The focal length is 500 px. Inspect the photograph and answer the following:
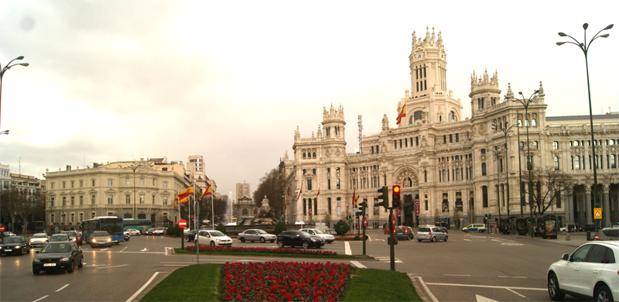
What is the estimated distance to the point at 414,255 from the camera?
31609 mm

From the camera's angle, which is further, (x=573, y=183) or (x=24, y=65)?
(x=573, y=183)

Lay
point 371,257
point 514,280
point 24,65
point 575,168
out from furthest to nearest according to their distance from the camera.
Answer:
point 575,168 → point 24,65 → point 371,257 → point 514,280

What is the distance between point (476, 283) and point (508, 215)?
5037cm

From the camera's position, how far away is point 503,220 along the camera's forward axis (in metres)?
67.9

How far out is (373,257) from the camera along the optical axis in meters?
28.0

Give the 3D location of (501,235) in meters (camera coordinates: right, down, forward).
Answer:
(23.84, 10.41, 61.97)

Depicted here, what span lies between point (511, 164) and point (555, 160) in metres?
7.06

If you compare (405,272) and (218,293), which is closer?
(218,293)

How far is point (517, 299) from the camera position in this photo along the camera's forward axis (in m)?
14.2

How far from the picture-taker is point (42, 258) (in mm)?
20719

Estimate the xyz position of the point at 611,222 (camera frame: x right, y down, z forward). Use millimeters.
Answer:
(46738, 11071, 77312)

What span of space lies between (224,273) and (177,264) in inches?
369

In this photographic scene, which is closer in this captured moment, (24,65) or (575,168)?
(24,65)

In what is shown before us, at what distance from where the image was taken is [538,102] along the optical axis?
78812 mm

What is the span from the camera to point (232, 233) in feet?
214

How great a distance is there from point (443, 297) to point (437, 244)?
31.1 meters

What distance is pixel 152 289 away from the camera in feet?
49.9

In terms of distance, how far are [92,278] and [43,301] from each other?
5.37 m

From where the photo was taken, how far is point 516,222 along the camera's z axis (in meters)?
60.2

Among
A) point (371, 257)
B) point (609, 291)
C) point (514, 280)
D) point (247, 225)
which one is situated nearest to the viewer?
point (609, 291)

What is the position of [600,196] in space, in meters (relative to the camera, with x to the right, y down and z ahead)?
(45.90, 7.13, 78.75)

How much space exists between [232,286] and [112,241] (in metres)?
39.5
